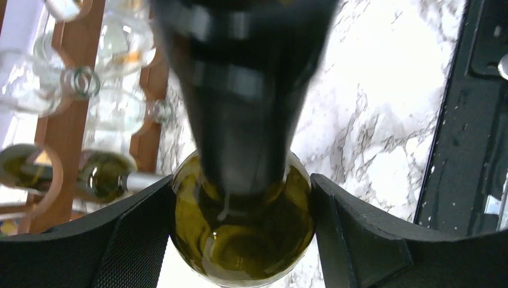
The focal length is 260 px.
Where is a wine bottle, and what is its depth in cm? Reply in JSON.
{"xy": [242, 238], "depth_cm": 10.6}
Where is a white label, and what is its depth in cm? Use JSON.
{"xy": [62, 13], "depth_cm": 26.4}
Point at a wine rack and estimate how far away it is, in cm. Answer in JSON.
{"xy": [48, 212], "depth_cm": 24.9}
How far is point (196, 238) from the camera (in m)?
0.109
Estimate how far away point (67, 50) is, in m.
0.254
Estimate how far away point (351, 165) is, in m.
0.281
